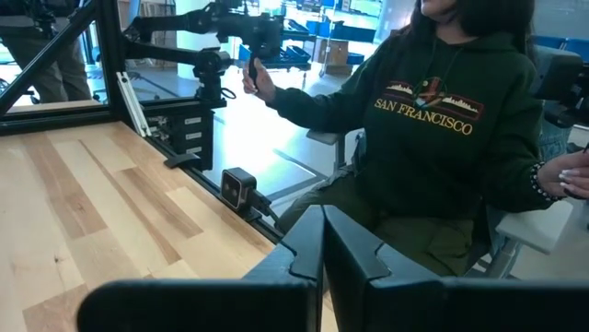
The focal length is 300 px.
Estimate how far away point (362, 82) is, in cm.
84.6
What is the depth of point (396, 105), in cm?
72.5
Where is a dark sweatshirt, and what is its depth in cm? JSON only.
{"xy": [448, 116], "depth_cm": 65.7}
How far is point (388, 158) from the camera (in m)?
0.757
